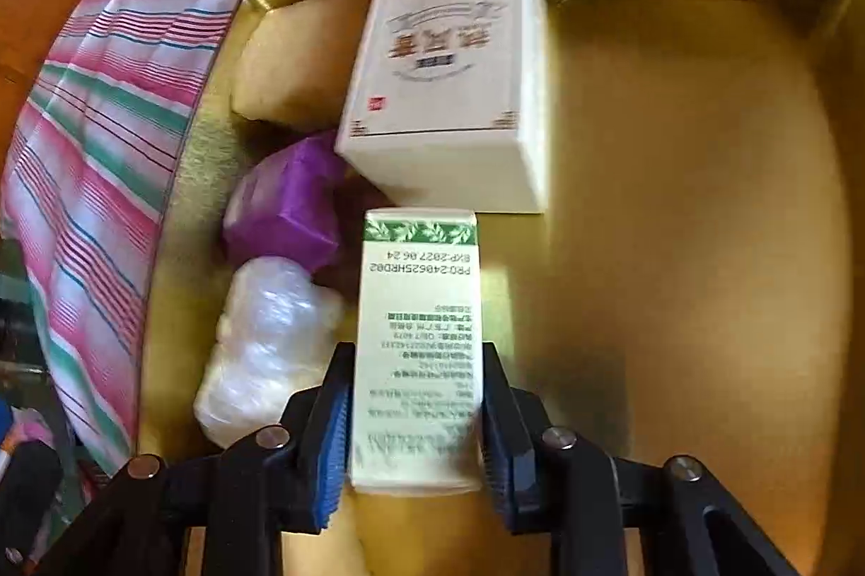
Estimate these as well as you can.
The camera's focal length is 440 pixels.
Relative to the camera, the striped cloth sits at a depth of 0.260 metres.
Side to side, the width of the white box near (x=417, y=378) is about 0.028 metres.
The white box near (x=417, y=378) and the striped cloth near (x=103, y=122) are 0.314 metres apart.
